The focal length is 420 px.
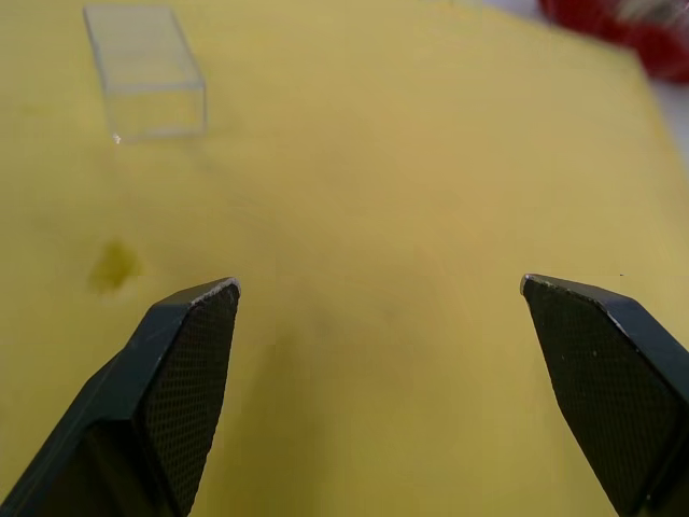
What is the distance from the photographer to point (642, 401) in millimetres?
63

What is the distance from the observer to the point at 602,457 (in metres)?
0.072

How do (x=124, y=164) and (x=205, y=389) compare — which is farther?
(x=124, y=164)

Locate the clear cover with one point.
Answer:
(144, 69)

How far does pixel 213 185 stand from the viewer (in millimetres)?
147

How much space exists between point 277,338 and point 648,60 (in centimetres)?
41.6

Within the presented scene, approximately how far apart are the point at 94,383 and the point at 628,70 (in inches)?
15.80

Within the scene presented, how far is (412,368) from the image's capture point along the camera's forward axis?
0.392 feet

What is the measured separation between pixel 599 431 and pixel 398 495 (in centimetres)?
4.7

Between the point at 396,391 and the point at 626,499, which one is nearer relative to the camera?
the point at 626,499

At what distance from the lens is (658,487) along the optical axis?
61 mm

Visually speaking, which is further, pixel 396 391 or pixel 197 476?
pixel 396 391

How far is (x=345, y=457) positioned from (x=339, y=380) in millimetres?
19

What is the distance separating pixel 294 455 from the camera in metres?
0.096

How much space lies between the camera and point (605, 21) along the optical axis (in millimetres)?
361

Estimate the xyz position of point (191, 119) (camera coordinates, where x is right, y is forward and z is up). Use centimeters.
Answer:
(-6.1, 16.4, 5.3)

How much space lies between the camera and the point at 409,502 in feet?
0.316

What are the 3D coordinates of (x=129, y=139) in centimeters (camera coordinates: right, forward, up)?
(-7.9, 15.2, 4.2)
